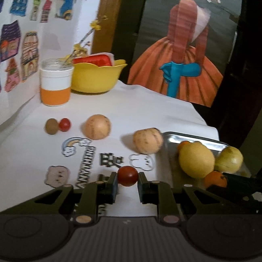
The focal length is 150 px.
Distance of the small red tomato at pixel column 127, row 175 from the lens? Measure in centimeters. -> ~14.8 centimeters.
Estimate, in the real 3D scene, the distance from the point at column 149, row 90 to the white tablecloth at pixel column 146, row 112. Measure in centimeters. -> ~21.1 centimeters.
distance from camera to the white tablecloth at pixel column 146, row 112? Measure in centimeters. -> ~40.2 centimeters.
Check if the brown fruit at pixel column 51, row 126 is closer to camera than the point at column 73, row 181. (Y/N) -> N.
